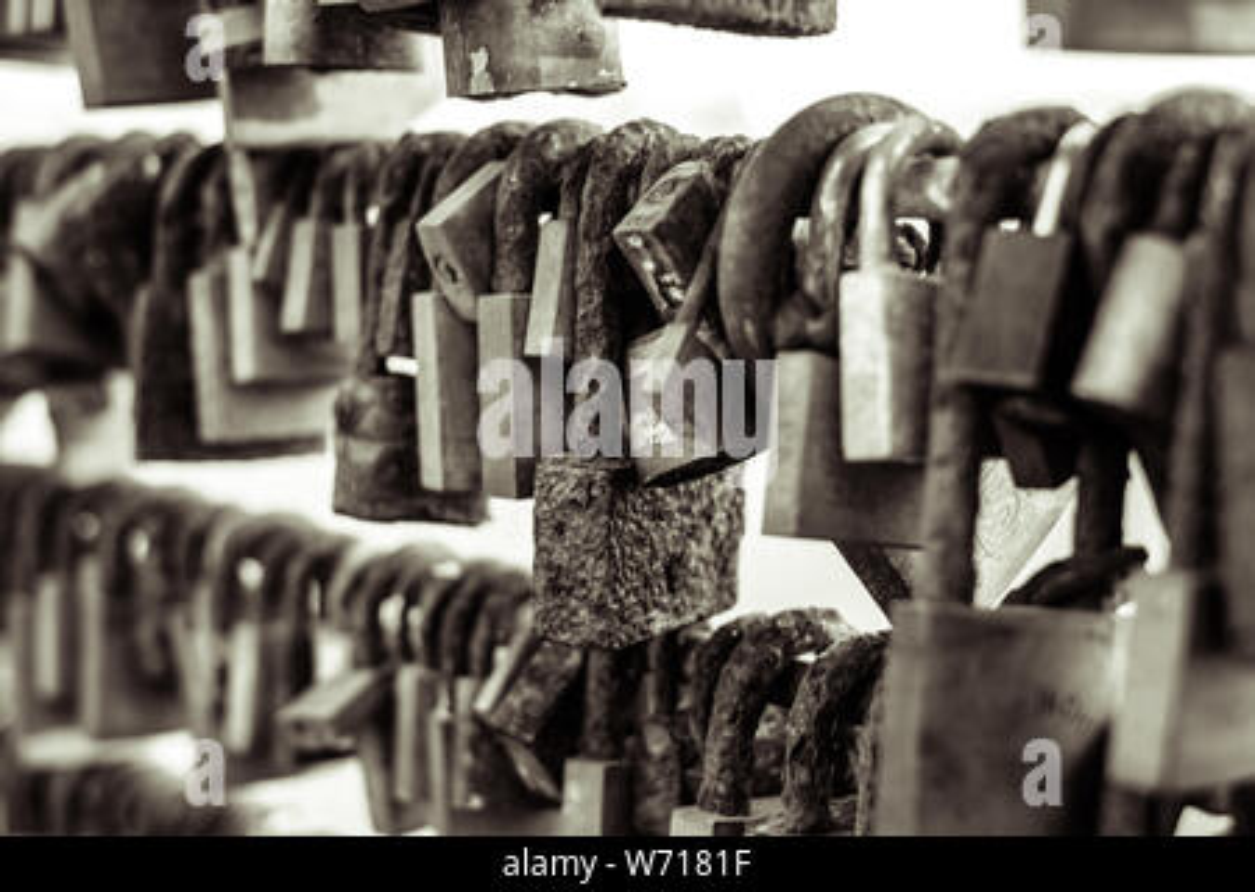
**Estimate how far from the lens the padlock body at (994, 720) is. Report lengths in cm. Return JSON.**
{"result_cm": 59.1}

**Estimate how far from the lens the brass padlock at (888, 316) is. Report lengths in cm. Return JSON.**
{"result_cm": 61.7}

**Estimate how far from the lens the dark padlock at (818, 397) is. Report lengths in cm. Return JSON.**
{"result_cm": 62.9}

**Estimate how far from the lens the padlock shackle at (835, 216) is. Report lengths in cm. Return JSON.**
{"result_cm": 63.8}

